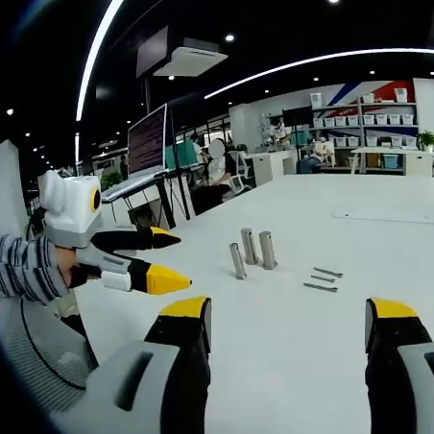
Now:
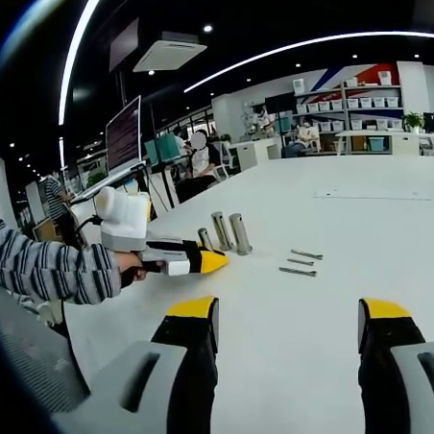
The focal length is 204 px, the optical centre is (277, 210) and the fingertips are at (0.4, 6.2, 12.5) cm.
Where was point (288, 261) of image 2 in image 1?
[311, 277]
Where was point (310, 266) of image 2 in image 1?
[331, 283]
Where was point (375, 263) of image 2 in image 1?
[389, 282]
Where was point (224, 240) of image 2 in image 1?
[250, 254]
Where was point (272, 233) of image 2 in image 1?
[295, 250]
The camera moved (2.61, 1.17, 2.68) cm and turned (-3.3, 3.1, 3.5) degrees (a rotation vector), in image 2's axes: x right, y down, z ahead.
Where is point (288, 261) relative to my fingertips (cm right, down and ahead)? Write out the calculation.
Same point in image 1: (311, 277)
Lens distortion: too large to triangulate
Depth by eye ≈ 28.3 cm
Right of the camera = (x - centre x) * depth / focal length = (288 - 277) * 28.3 / 204 = 1.5 cm
Down from the camera = (y - centre y) * depth / focal length = (261 - 210) * 28.3 / 204 = 7.1 cm
From the fingertips = (right, down, depth) - fingertips = (1.5, 7.1, 28.3) - (0.4, 6.2, 12.5) = (1.1, 0.9, 15.8) cm
Between the fingers? no
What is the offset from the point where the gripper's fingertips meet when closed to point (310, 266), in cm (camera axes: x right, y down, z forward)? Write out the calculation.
Same point in image 1: (331, 283)
Lens distortion: too large to triangulate
Depth by eye ≈ 26.4 cm
Right of the camera ≈ 4.4 cm
Down from the camera ≈ 7.5 cm
From the fingertips = (right, down, depth) - fingertips = (4.4, 7.5, 26.4) - (0.4, 6.2, 12.5) = (4.0, 1.3, 13.9) cm
Between the fingers? no
